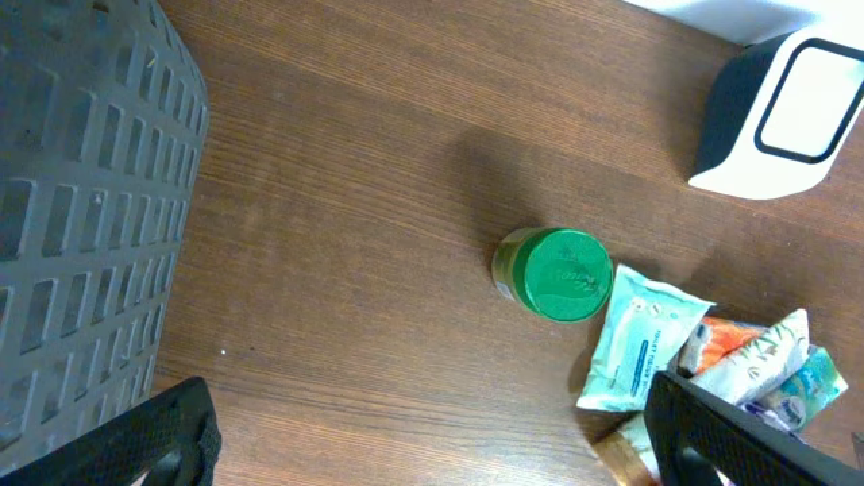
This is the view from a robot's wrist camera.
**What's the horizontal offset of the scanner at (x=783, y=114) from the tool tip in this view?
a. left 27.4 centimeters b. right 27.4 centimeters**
b

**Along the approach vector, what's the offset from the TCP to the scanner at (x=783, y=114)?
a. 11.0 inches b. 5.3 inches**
a

